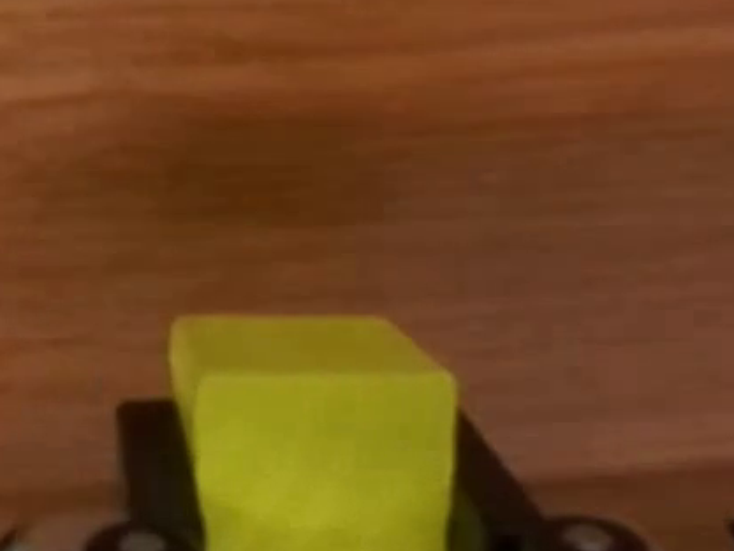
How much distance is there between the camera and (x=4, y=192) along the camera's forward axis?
7.60 inches

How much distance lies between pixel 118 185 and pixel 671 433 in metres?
0.096

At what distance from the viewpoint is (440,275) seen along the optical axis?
0.673ft

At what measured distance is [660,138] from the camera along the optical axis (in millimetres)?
202

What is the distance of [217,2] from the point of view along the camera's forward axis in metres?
0.188

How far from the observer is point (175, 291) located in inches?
7.92

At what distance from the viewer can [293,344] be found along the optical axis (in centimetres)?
15.9

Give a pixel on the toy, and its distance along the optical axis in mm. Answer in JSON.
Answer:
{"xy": [326, 495], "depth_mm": 144}

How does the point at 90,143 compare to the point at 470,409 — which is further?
the point at 470,409

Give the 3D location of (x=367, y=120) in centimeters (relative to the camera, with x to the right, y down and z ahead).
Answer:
(-0.1, -2.3, 19.6)

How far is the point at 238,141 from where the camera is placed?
0.639ft

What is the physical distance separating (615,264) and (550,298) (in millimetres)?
10

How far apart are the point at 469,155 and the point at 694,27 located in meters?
0.034

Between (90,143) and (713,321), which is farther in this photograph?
(713,321)

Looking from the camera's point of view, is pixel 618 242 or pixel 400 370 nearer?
pixel 400 370

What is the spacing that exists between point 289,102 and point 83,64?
0.101 ft

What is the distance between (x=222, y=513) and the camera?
0.461 feet

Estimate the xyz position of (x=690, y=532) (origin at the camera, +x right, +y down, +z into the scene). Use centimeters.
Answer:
(5.1, 4.2, 22.5)
